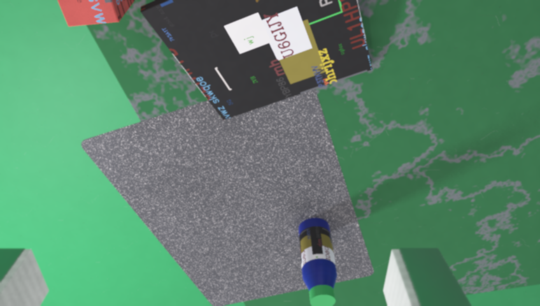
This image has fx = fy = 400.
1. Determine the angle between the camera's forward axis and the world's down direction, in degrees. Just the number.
39
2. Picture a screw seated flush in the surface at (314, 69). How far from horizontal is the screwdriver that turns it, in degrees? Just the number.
73
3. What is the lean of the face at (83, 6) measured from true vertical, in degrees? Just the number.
90
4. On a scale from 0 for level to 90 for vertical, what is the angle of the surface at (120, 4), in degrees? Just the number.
90
